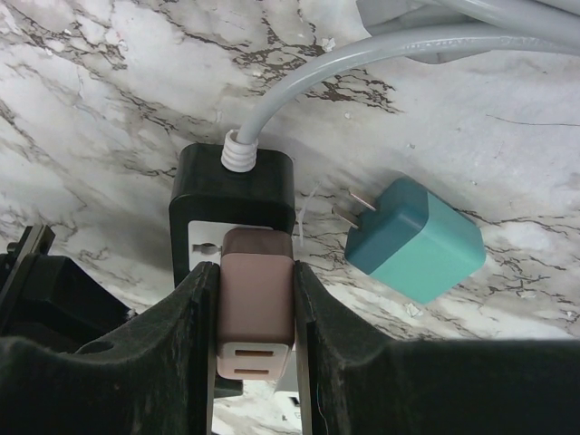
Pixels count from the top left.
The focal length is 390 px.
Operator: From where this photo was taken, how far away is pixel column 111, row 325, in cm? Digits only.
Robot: 17
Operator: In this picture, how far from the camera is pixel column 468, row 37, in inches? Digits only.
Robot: 5
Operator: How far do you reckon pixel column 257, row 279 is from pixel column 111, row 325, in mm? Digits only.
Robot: 84
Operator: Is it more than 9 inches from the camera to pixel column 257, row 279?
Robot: nope
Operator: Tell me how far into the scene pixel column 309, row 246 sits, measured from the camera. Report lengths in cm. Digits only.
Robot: 21
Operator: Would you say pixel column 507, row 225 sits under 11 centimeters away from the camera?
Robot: nope
